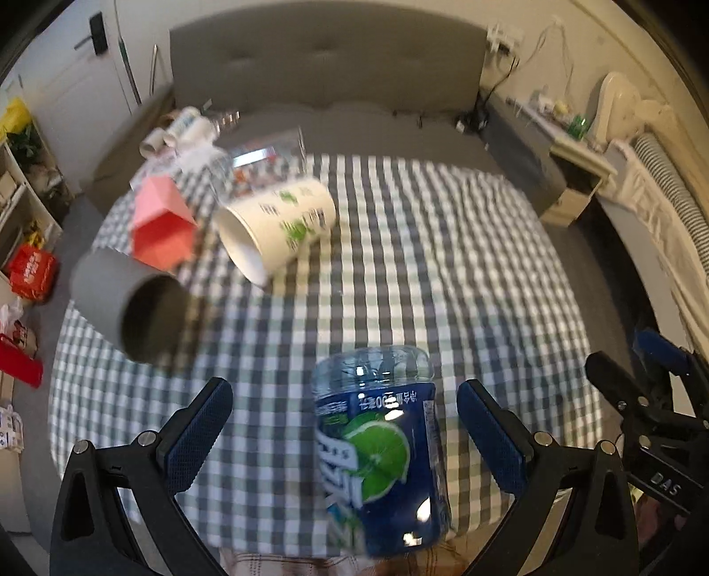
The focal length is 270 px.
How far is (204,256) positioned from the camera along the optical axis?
0.23 m

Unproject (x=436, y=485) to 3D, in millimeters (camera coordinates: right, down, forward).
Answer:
(44, 87, 104)

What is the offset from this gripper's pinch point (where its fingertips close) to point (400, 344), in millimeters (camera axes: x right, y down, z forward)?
(44, -4, 74)

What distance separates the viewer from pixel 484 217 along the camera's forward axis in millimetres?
280

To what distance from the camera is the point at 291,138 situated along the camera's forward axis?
0.22 metres

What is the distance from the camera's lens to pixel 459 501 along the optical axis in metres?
0.15

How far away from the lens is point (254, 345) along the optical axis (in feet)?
0.65

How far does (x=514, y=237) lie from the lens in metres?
0.27

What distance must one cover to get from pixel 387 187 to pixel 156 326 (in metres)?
0.28

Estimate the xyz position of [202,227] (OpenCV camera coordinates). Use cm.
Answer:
(-14.8, -7.9, 25.0)

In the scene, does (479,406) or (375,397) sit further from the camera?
(375,397)

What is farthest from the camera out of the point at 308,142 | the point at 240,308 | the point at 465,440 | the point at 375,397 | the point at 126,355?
the point at 308,142

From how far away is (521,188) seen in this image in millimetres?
634

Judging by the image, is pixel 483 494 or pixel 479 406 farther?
pixel 483 494

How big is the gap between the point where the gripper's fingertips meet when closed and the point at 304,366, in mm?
70

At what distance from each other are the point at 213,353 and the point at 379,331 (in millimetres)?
132

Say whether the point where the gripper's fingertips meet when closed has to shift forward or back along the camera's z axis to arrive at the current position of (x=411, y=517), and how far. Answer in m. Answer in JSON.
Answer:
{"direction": "back", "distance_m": 0.038}

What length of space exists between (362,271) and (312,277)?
0.04 meters

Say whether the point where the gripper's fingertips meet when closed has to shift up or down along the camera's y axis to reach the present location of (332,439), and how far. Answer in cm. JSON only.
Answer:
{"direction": "down", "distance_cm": 3.0}

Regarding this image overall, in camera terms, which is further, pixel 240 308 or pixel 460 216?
pixel 460 216

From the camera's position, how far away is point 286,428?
0.17 metres

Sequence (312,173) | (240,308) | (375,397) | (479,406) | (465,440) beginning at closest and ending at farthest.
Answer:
(479,406), (375,397), (465,440), (240,308), (312,173)

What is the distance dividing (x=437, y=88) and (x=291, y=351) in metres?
1.05

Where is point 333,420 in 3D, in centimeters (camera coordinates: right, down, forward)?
(-0.5, 5.5, 12.1)

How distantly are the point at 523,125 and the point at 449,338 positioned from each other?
92.6 cm

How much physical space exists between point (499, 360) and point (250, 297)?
21.5 centimetres

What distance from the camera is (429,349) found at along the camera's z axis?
0.20 metres
